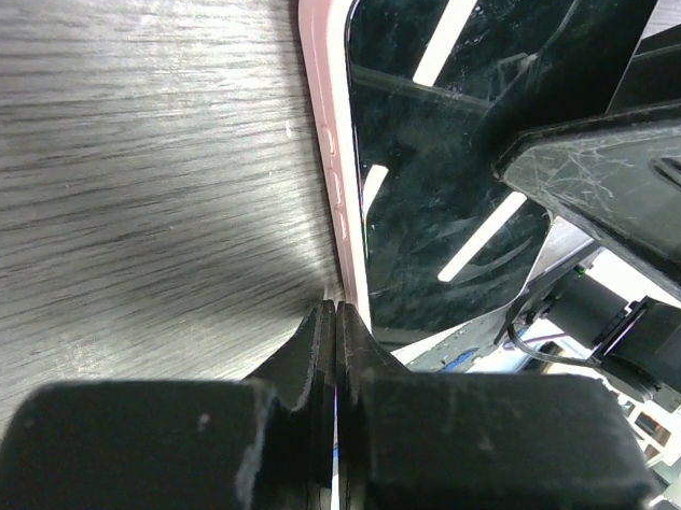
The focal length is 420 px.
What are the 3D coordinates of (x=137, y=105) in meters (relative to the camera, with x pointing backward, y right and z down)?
(-0.070, -0.034, -0.025)

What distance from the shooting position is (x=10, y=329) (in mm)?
79

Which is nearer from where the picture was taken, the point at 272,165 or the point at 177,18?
the point at 177,18

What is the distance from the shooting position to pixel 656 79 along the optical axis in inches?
4.82

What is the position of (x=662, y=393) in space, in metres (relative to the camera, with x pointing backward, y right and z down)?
(-0.355, 0.274, 0.118)

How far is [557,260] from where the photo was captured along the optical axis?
0.397 meters

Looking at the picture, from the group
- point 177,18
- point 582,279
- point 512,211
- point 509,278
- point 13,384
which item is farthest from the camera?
point 582,279

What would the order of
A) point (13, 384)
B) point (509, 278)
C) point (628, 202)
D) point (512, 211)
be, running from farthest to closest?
point (509, 278), point (512, 211), point (628, 202), point (13, 384)

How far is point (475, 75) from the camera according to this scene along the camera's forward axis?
10.0 centimetres

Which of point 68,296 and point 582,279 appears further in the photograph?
point 582,279

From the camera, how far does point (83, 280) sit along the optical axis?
8.3cm

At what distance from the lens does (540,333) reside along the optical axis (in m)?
0.458

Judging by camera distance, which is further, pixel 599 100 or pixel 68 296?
pixel 599 100

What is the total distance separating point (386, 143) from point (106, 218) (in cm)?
6.3

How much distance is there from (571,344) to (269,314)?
0.413 meters

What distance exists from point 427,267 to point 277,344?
2.38 inches

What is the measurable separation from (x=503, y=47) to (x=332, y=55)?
0.147 feet

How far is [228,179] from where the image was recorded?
0.301ft

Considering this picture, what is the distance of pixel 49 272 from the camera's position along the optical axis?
78 millimetres

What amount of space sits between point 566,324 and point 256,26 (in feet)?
1.434

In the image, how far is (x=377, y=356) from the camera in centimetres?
9.1

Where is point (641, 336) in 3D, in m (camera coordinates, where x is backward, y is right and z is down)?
(-0.374, 0.271, 0.073)

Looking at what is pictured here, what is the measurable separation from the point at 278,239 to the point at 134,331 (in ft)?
0.138
